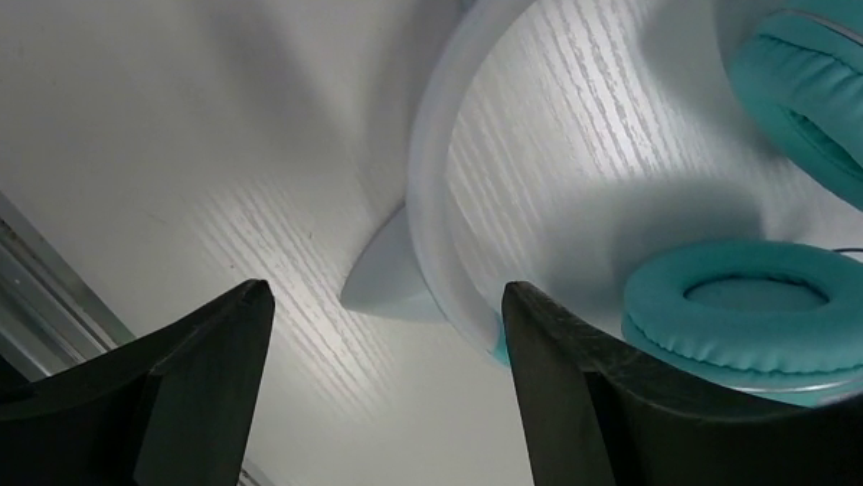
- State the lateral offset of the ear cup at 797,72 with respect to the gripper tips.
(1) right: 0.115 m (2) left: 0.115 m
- 1
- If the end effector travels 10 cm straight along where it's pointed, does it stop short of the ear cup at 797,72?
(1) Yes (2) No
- 2
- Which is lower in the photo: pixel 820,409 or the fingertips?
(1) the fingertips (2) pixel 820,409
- 2
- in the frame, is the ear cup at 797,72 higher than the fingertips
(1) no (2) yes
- 2
